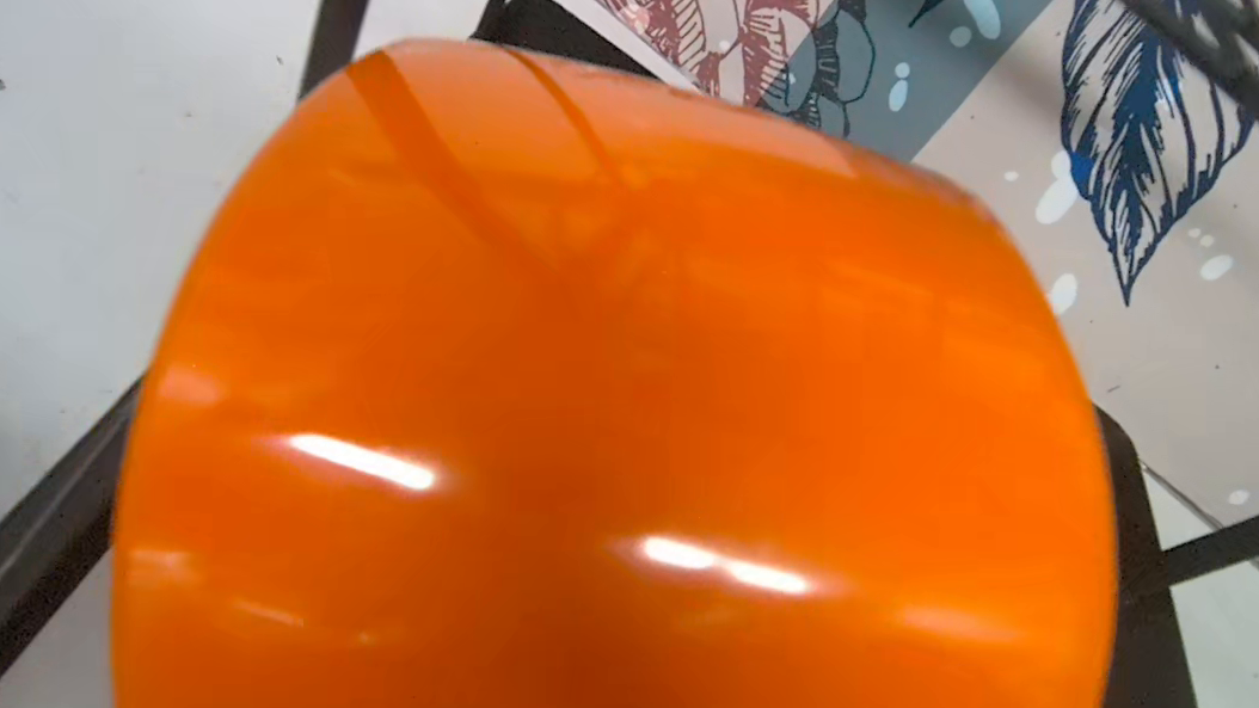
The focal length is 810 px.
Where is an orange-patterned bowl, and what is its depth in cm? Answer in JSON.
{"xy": [788, 593], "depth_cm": 5.9}
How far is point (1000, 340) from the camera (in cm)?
7.3
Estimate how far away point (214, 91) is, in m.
0.274
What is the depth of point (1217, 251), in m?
0.423
